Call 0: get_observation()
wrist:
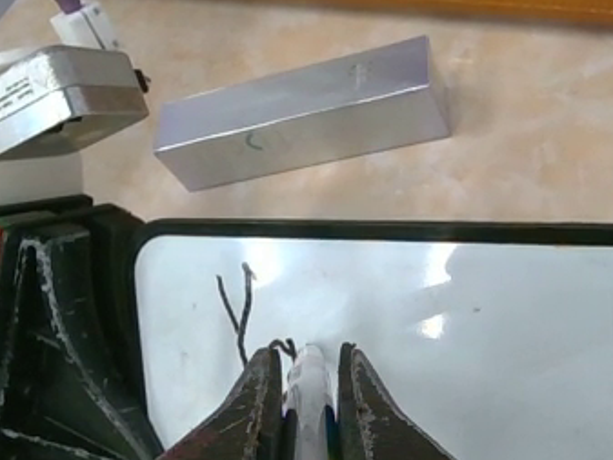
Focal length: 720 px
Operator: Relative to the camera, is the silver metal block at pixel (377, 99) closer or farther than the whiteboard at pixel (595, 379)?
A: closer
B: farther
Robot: B: farther
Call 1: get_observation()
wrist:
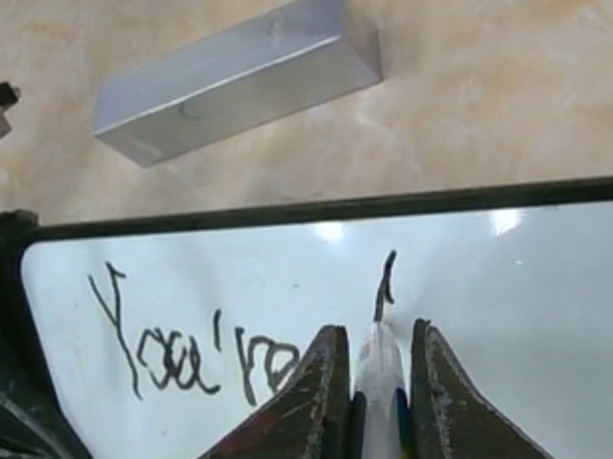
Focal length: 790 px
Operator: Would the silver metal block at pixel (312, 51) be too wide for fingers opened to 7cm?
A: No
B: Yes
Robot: A: No
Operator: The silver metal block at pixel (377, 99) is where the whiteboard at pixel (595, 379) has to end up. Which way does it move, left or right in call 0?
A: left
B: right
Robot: A: left
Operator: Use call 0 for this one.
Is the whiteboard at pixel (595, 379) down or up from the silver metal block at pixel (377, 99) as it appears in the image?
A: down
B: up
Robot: A: down
